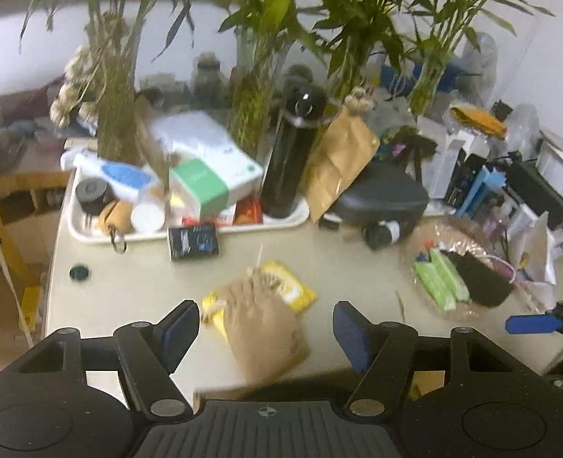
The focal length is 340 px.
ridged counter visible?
no

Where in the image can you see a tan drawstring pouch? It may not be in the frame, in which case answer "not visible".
x=265, y=328

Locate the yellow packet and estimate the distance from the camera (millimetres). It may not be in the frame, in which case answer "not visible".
x=292, y=287, 459 mm

